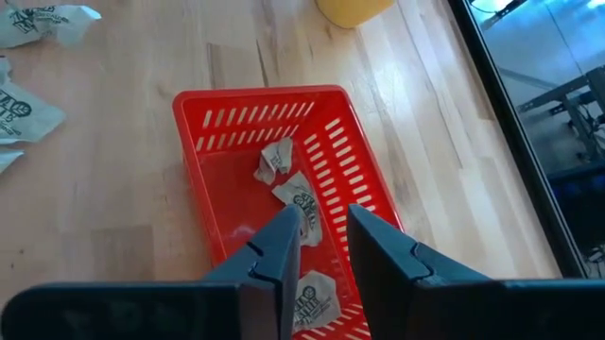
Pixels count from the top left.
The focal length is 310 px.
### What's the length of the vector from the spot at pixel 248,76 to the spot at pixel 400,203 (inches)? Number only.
6.7

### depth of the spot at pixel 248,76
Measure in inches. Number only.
9.5

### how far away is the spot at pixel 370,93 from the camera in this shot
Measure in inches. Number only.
12.2

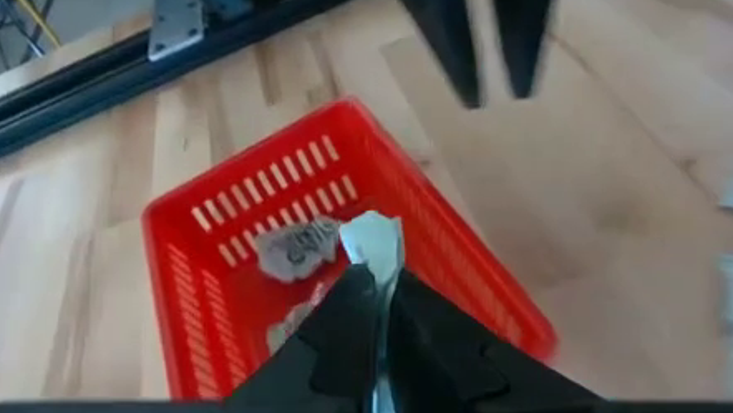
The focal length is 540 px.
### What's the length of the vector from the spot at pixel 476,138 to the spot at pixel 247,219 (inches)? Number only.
5.0

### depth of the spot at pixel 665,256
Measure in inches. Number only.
8.5

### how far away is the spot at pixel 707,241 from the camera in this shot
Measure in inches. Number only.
8.5

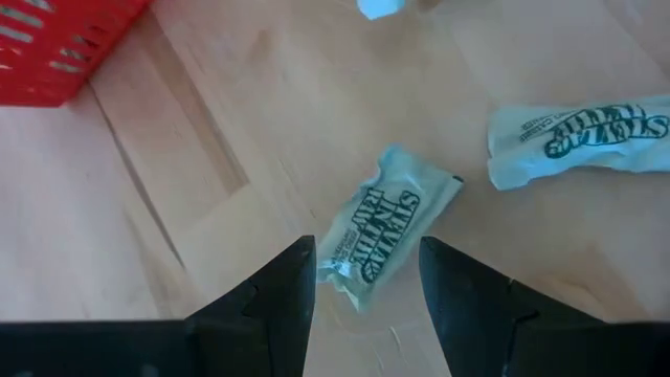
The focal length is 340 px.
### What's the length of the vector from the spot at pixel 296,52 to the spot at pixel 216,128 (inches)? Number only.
1.7

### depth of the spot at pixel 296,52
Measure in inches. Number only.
5.1

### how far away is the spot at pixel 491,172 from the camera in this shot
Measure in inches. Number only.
4.0

